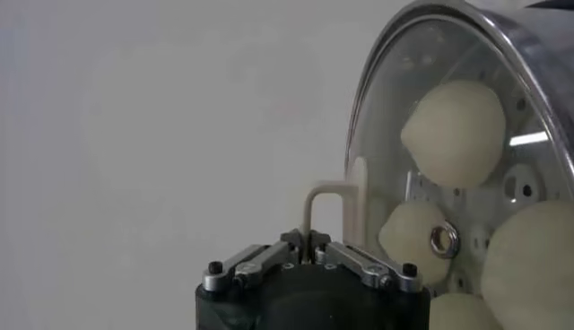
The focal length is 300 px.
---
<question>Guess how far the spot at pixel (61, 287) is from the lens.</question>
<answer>~21.7 inches</answer>
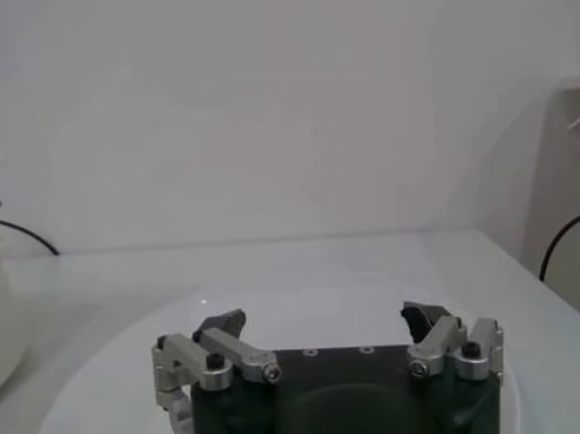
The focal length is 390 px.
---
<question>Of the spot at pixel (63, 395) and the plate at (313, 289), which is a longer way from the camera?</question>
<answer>the plate at (313, 289)</answer>
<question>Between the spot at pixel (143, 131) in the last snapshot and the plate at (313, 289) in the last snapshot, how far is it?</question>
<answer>~14.9 inches</answer>
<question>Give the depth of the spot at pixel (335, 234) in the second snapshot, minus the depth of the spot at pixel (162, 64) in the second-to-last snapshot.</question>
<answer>3.3 inches</answer>
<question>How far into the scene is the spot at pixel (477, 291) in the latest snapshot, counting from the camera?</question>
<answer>~16.2 inches</answer>
